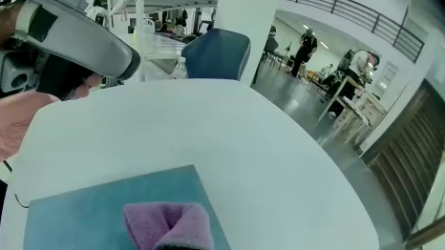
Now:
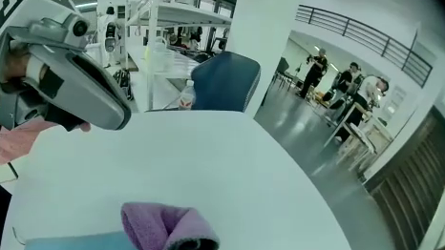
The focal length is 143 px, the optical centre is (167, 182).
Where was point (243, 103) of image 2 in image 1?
[237, 74]
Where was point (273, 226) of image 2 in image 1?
[283, 174]
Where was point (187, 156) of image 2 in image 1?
[189, 115]
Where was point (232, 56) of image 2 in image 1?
[221, 32]
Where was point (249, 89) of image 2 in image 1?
[241, 61]
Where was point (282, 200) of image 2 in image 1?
[287, 152]
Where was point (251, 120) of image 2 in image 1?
[249, 88]
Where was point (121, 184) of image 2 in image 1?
[126, 142]
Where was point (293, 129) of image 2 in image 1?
[287, 106]
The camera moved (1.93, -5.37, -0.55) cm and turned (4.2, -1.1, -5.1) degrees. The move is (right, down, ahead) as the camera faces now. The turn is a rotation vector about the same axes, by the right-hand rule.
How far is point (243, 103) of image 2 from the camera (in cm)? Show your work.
Match in image 1: (237, 74)
Lens distortion: too large to triangulate
Estimated depth ≈ 55.3 cm
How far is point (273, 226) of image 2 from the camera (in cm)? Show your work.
Match in image 1: (283, 174)
Lens distortion: too large to triangulate
Estimated depth ≈ 19.7 cm
